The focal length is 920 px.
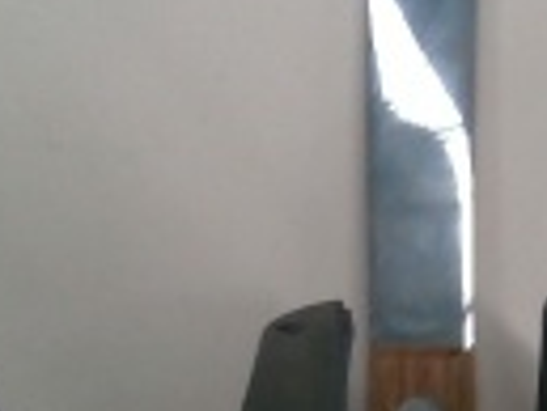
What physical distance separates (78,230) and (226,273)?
0.075 ft

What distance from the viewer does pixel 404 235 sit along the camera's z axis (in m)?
0.118

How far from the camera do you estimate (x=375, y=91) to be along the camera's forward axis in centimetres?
12.9

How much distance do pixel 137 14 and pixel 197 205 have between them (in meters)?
0.031

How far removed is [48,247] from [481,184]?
62 millimetres

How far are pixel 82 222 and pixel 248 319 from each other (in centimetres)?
2.8

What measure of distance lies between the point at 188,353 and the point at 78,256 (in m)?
0.022

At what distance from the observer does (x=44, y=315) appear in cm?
13.2

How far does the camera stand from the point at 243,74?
5.34 inches

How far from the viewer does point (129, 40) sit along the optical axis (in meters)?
0.141

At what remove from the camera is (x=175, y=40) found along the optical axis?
13.9 centimetres

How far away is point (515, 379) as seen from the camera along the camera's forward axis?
110 millimetres

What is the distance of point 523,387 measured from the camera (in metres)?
0.109

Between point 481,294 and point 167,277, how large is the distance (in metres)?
0.044

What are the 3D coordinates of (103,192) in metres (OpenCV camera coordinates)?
(-0.024, -0.001, 0.135)

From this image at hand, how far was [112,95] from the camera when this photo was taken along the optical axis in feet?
0.457

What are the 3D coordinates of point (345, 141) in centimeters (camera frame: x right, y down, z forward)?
(1.0, -0.9, 13.0)

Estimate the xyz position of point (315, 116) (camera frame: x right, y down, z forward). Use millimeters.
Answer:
(6, -12, 132)
